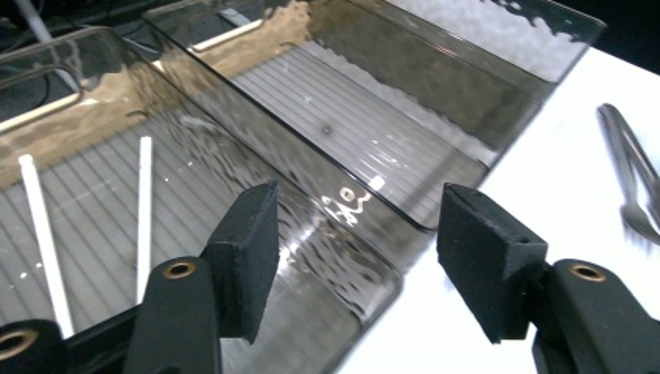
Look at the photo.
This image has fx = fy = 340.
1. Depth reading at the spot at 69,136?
Maybe 25.4 cm.
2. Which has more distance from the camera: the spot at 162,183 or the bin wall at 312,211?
The spot at 162,183 is further away.
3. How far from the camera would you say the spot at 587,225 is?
It's roughly 27.3 cm from the lens.
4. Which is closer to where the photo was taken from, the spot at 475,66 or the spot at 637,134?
The spot at 475,66 is closer to the camera.
